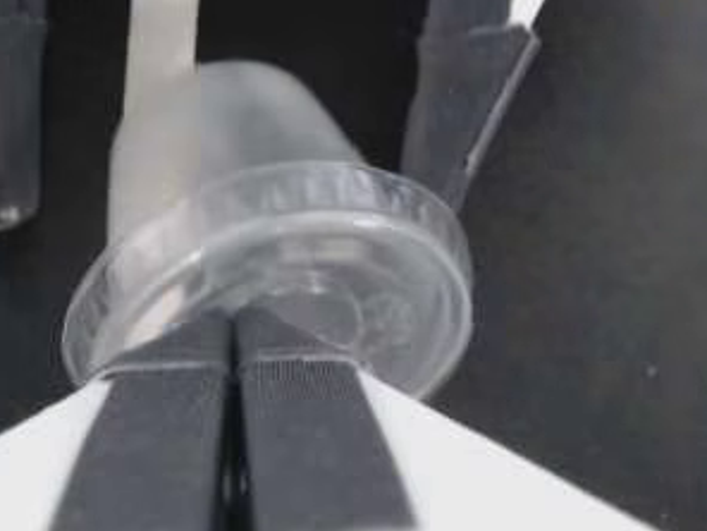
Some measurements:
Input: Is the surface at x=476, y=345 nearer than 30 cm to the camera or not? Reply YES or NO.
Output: YES
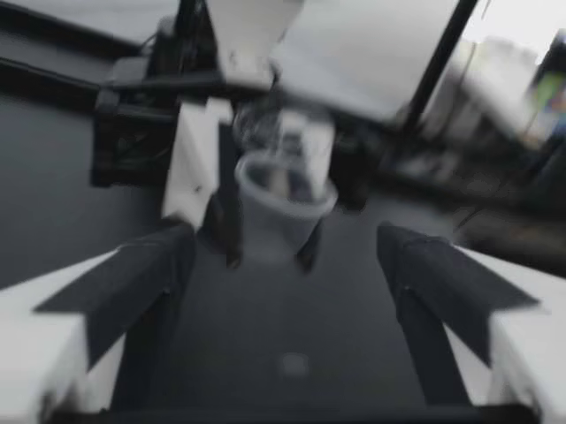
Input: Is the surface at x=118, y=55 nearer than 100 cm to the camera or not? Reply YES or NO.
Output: YES
